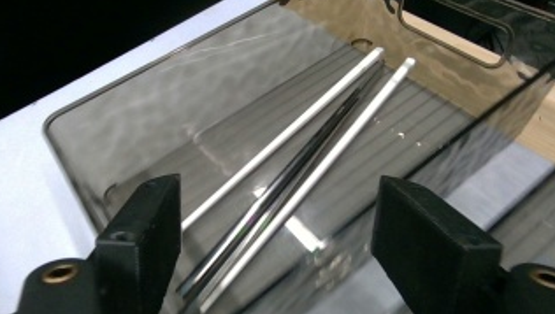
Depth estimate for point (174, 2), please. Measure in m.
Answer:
0.447 m
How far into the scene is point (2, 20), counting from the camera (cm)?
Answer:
33.5 cm
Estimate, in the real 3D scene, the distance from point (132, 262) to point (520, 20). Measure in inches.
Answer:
10.3 in
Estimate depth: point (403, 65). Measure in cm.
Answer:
31.8 cm
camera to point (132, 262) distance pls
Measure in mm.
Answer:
67 mm
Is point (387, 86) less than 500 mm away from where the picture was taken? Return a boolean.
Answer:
True
